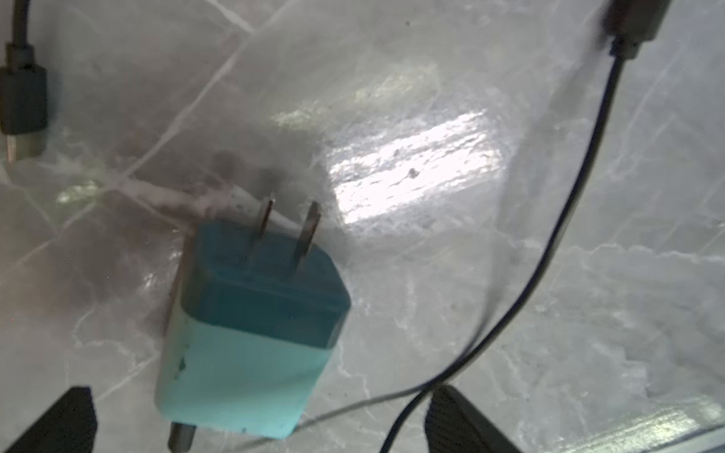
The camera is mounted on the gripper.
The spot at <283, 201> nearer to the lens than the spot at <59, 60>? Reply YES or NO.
NO
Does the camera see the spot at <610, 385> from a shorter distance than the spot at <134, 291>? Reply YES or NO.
NO
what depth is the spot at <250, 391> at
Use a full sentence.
The range from the camera to the spot at <250, 391> is 10.6 centimeters.
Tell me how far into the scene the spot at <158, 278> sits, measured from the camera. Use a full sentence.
The z-distance from the camera to the spot at <158, 278> is 11.1 centimeters.
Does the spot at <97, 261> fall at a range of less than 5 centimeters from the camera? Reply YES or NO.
NO
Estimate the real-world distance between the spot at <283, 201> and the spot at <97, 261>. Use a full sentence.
The spot at <283, 201> and the spot at <97, 261> are 5.5 centimeters apart.
